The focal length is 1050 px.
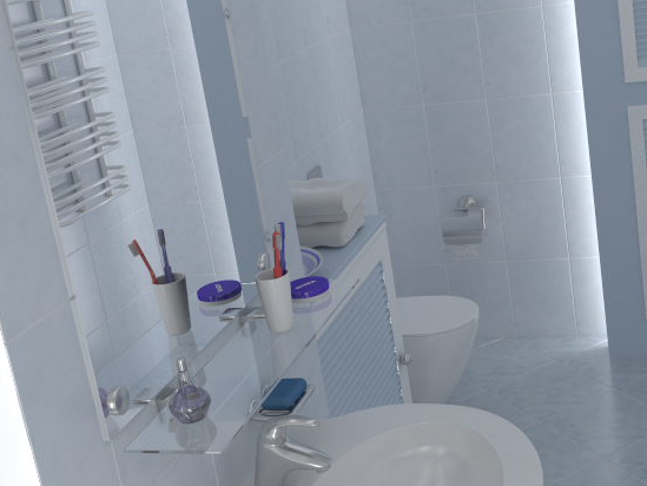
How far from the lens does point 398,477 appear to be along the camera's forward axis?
1.96 meters

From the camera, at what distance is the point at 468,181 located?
4117mm

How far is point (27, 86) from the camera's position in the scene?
4.36 ft

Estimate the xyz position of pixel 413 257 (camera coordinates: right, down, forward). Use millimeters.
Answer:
(370, 60, 4308)

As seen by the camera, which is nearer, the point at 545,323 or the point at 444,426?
the point at 444,426

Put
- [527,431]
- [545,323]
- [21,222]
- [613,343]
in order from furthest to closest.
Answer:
[545,323], [613,343], [527,431], [21,222]

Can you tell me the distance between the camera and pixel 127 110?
1545mm

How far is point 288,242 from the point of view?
2093 millimetres

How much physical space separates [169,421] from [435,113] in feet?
8.95

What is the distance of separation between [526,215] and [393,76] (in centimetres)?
76

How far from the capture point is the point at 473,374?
158 inches

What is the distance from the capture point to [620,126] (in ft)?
12.0

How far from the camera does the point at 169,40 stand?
1.67 metres

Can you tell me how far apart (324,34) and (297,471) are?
2245mm

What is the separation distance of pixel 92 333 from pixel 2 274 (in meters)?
0.19

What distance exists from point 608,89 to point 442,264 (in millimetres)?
1052

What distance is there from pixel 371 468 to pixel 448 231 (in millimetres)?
2197

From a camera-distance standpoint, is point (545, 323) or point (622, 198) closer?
point (622, 198)

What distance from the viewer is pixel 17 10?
1.31 meters

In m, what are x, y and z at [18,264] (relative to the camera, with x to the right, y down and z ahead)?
(-0.37, 0.03, 1.31)

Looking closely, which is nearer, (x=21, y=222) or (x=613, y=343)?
(x=21, y=222)

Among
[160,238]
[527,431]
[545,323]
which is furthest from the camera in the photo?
[545,323]

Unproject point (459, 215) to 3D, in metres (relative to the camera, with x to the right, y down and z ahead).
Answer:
(0.55, -0.11, 4.18)
